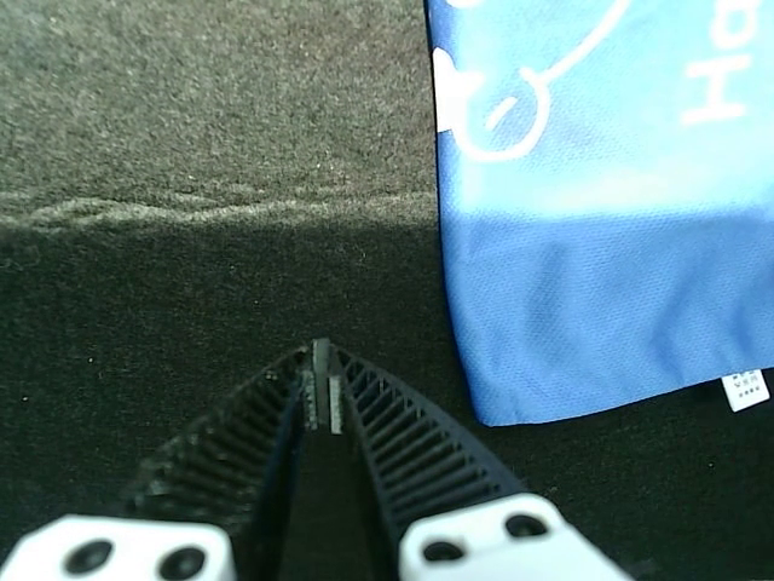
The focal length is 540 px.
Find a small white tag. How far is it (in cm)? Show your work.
Position in the image: (749, 387)
Edges: (727, 395), (765, 382)
Apparent size = √((765 − 727)² + (395 − 382)²) = 40 px
Real size ≈ 1.6 cm
Depth = focal length × real size / apparent size = 540 × 1.6 / 40 = 21.6 cm
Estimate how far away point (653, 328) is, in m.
0.203
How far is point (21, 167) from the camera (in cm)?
17.0
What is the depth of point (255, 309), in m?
0.191
